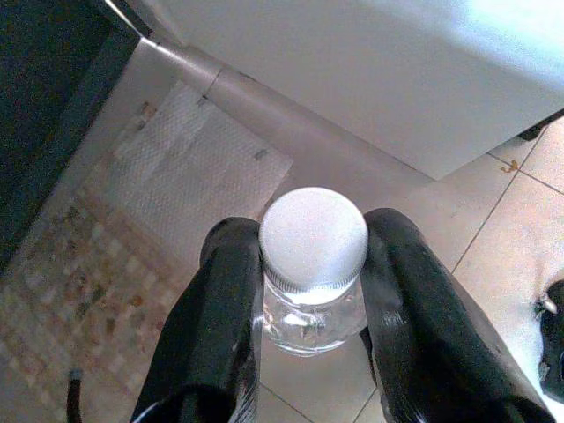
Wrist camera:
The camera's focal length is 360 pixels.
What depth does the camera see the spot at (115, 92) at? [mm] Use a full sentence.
The z-distance from the camera to the spot at (115, 92) is 796 millimeters.

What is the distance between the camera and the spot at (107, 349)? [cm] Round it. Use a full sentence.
The distance between the lens and the spot at (107, 349) is 74 centimeters.

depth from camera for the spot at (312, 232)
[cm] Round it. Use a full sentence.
From the lens, the spot at (312, 232) is about 9 centimeters away.

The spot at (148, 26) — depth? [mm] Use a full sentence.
Seen from the camera, the spot at (148, 26) lies at a depth of 774 millimeters.

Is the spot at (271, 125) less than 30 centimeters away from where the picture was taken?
No.

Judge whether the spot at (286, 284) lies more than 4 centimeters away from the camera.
Yes.

